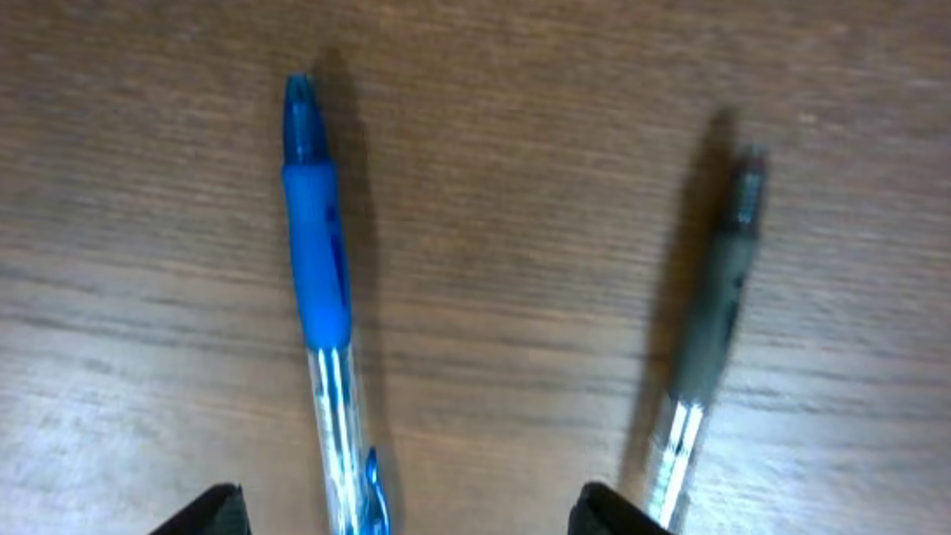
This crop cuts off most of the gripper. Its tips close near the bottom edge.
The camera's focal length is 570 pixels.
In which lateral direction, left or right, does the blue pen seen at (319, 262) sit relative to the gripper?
left
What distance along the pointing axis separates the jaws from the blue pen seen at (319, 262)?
about 4.3 centimetres
